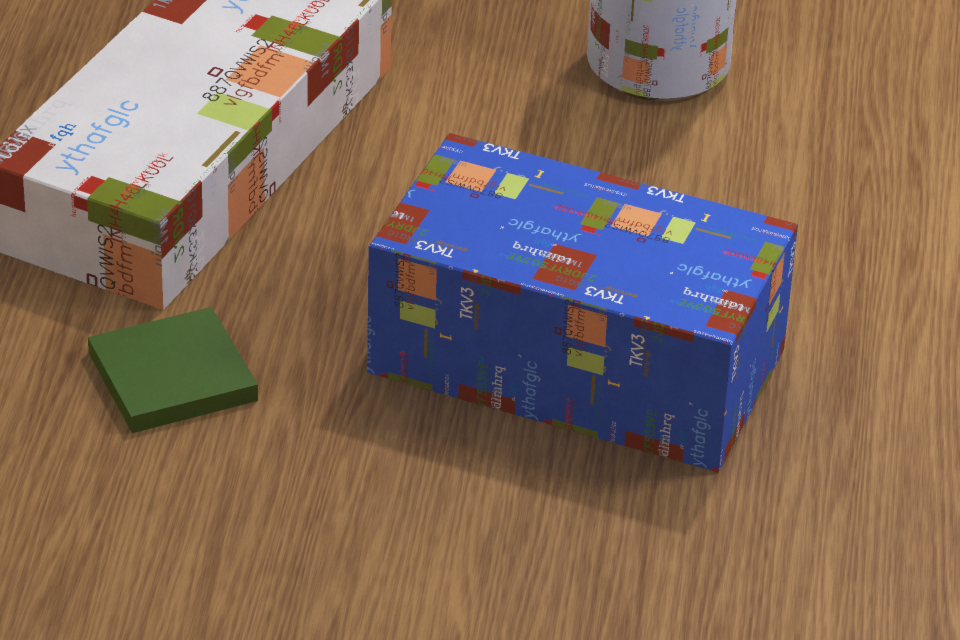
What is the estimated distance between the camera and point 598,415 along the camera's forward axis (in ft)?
4.578

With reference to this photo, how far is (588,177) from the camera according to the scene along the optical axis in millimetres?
1429

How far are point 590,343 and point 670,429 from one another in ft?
0.162

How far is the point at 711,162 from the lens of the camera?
1557 millimetres

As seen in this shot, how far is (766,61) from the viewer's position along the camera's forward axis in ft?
5.320

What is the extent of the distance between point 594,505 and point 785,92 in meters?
0.310

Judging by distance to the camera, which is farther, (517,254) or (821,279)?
(821,279)

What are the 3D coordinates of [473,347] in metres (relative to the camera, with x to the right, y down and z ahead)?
(-0.003, 0.011, 1.400)

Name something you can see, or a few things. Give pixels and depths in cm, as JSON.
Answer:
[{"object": "tile", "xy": [172, 369], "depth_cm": 141.6}]

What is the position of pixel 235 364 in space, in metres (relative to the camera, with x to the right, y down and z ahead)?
(-0.102, 0.019, 1.420)

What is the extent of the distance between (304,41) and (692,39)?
7.09 inches

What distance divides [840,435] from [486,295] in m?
0.161

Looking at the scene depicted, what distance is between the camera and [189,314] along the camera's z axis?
4.740 ft

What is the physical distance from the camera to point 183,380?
4.629 ft

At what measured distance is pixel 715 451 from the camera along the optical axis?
1.382m

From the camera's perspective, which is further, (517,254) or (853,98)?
(853,98)

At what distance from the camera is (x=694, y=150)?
1.564m

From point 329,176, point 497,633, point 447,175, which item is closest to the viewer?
point 497,633
